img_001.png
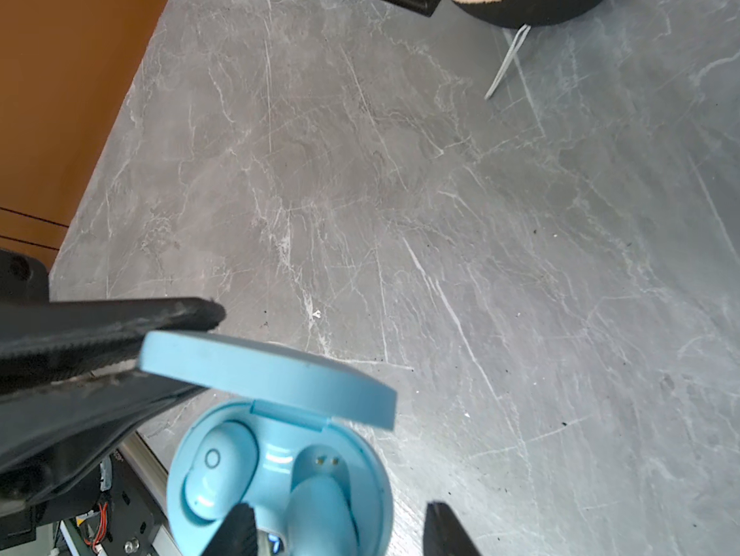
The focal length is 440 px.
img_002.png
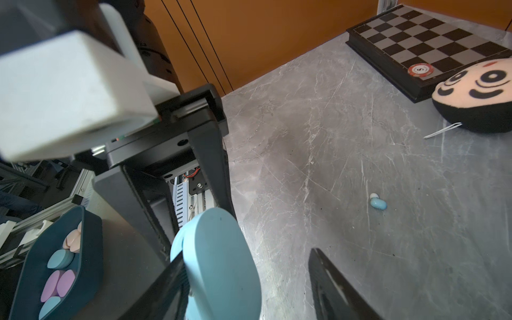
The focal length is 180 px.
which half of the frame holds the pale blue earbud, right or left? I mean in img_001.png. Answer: Left.
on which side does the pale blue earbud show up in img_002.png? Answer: Right.
